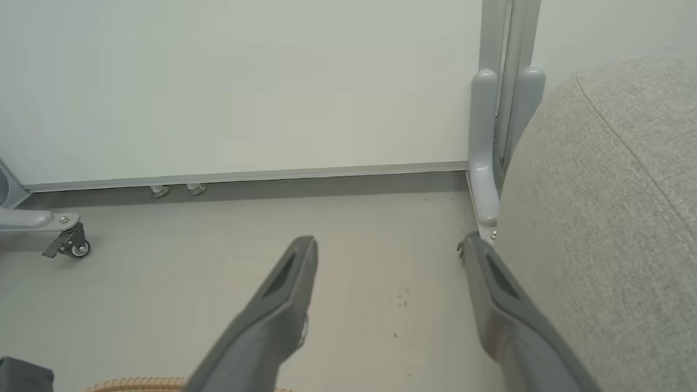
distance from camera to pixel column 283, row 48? 61.7 centimetres
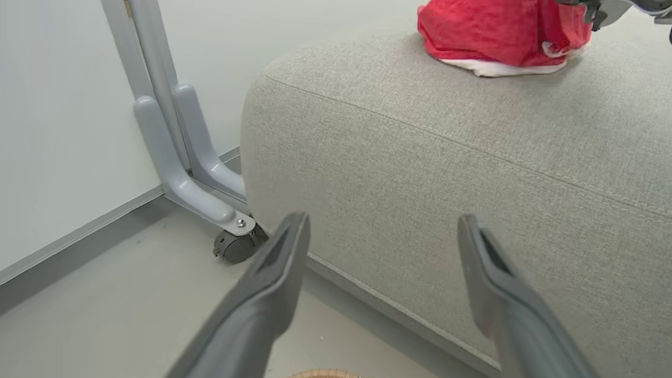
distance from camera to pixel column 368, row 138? 39.3 centimetres
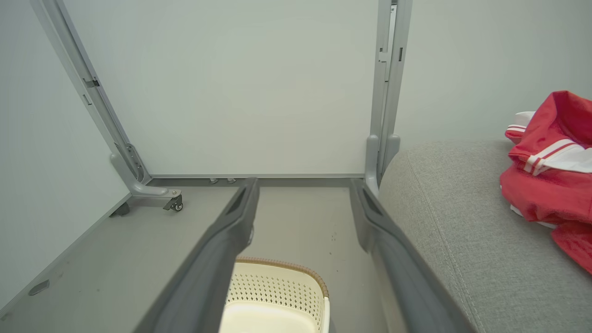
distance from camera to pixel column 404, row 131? 76.3 centimetres
